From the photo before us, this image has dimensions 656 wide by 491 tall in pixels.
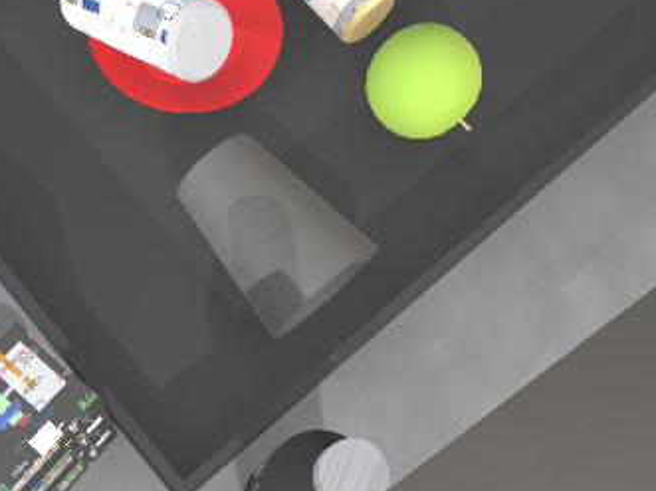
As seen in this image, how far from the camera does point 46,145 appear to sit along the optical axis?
2.124ft

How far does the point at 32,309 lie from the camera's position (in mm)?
537

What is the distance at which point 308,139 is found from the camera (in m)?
0.682

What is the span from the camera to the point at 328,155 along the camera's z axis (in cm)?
68.0

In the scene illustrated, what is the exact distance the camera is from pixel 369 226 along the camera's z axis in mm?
667

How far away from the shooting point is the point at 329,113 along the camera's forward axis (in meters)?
0.691

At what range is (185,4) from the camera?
1.818 feet
